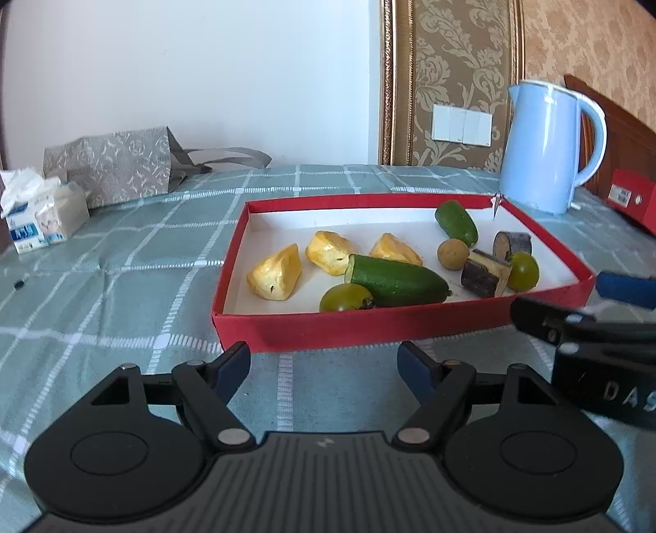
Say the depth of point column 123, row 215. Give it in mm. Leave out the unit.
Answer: 405
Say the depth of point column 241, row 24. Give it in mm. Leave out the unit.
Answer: 553
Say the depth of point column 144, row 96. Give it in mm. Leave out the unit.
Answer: 614
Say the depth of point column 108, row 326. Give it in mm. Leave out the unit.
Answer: 202
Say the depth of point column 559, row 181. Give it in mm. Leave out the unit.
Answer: 409
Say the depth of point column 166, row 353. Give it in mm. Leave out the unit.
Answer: 183
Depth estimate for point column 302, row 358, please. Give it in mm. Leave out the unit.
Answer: 188
